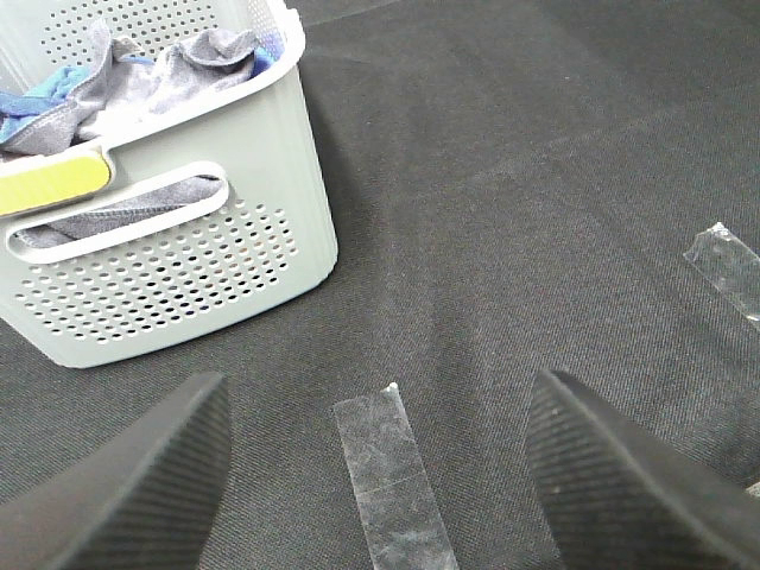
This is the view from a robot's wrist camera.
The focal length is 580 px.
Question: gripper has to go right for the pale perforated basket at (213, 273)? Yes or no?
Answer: no

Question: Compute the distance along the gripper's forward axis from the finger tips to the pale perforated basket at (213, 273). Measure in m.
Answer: 0.264 meters

